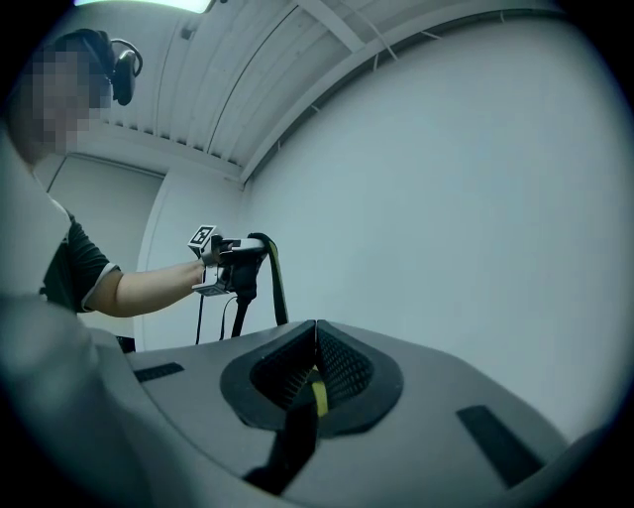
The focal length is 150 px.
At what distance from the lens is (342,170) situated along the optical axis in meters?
0.666

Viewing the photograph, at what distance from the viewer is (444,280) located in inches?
12.89

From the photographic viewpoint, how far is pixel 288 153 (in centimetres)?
110.4

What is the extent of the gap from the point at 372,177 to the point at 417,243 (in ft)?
1.056

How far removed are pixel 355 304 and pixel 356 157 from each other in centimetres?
63.6

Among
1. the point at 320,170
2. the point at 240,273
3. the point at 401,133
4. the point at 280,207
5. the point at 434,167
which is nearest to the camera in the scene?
the point at 240,273

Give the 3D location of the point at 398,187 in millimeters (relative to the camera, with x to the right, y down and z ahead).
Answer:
(280, -232, 465)

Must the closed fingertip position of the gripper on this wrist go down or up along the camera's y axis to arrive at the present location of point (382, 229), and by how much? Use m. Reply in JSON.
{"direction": "up", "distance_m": 0.133}

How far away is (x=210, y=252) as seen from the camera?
28.5cm

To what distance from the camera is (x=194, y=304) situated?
44.04 inches

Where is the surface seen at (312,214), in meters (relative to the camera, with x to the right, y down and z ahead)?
(-0.033, -0.196, 0.752)

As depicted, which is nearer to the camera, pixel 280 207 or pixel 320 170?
pixel 320 170

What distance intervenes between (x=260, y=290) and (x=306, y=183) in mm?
743

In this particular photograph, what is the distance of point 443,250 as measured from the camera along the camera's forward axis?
343mm

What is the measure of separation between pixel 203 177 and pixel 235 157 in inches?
16.75

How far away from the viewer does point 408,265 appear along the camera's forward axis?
0.405 m

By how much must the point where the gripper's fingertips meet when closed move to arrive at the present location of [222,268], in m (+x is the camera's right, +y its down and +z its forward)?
(-0.204, -0.020, 0.187)

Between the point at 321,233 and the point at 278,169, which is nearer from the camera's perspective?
the point at 321,233

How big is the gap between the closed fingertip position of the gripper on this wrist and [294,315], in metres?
0.620

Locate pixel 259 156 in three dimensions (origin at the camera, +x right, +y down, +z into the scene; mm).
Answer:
(-592, -956, 1273)

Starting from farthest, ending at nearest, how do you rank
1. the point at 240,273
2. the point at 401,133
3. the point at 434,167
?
the point at 401,133, the point at 434,167, the point at 240,273

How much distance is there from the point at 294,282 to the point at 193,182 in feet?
5.298

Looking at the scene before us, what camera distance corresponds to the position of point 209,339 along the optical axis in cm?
110.1

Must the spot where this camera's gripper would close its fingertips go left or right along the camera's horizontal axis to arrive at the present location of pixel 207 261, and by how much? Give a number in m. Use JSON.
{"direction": "left", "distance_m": 0.240}

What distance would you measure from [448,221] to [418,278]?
184 mm

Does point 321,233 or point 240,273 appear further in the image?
point 321,233

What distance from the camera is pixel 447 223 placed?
0.343 metres
